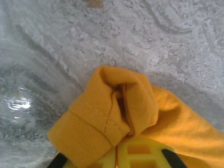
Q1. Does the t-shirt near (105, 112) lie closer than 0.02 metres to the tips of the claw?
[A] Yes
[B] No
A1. [B]

